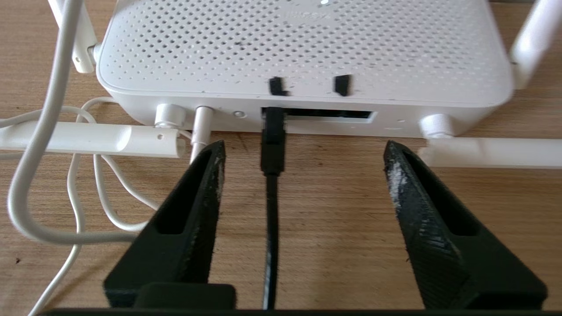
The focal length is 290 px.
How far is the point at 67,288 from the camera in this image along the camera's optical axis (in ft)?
0.445

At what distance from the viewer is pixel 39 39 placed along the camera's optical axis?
0.617 feet

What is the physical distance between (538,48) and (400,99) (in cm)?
8.1

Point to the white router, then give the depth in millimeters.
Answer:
(303, 48), 143 millimeters

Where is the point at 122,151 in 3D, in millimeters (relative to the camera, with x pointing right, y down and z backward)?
(-76, -5, -135)

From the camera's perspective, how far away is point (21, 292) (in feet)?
0.441

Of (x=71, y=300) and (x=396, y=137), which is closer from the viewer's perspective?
(x=71, y=300)

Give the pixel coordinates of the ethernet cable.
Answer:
[271, 145]

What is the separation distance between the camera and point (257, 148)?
165 mm

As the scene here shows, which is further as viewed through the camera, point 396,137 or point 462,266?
point 396,137

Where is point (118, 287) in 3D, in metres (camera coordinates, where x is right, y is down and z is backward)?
(-0.036, 0.027, -0.061)

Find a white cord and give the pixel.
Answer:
[35,145]

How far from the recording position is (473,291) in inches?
2.49

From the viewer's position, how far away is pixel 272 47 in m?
0.143

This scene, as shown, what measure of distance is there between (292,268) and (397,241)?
0.056m

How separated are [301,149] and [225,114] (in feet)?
0.152

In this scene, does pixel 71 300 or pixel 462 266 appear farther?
pixel 71 300

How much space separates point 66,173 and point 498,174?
0.242 metres

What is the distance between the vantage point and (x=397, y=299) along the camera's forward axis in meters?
0.136

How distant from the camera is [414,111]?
141mm
